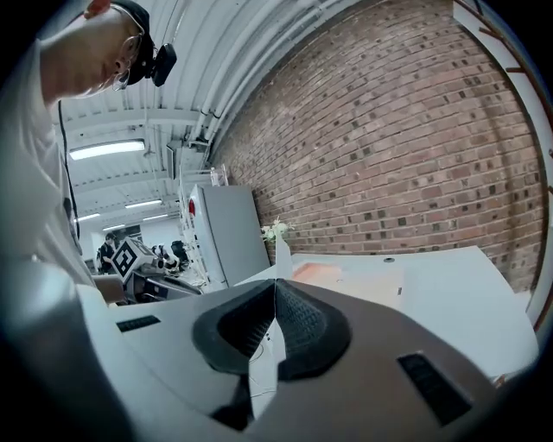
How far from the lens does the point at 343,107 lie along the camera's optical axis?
0.613 meters

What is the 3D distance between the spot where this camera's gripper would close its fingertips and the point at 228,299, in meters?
0.046

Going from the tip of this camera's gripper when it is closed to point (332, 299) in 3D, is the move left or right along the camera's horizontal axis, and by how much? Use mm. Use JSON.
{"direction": "right", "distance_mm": 40}

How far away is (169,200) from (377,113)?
5.620 m

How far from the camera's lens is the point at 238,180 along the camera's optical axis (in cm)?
171.1

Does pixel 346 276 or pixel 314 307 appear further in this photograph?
pixel 346 276

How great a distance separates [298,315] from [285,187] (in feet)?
3.577

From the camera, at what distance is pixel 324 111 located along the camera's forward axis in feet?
2.320

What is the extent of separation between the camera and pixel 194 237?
1.403m

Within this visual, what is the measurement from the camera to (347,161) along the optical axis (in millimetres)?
693

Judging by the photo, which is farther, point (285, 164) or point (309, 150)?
point (285, 164)

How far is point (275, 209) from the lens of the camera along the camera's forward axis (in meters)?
1.261

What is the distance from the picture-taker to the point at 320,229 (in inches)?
36.61

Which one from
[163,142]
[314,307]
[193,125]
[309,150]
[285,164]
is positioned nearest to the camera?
[314,307]

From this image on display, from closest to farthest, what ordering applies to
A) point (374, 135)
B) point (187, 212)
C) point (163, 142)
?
point (374, 135) < point (187, 212) < point (163, 142)

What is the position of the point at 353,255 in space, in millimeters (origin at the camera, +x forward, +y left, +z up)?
(764, -507, -245)

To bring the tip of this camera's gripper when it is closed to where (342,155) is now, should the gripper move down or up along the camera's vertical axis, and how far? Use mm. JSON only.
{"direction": "up", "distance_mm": 433}

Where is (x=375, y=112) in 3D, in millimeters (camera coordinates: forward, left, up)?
(497, -546, 580)

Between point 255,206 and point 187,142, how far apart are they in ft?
6.068

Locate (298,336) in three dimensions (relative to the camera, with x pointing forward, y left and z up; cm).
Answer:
(6.6, -1.4, -7.6)

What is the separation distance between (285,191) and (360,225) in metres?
0.655

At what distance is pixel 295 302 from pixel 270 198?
1227 millimetres

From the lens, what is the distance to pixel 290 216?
1.123 metres

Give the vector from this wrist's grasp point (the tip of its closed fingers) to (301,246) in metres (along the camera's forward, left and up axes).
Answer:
(0.993, -0.221, -0.196)

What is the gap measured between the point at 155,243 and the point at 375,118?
21.525 ft

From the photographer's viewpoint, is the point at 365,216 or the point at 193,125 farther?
the point at 193,125

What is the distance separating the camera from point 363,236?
70.6 centimetres
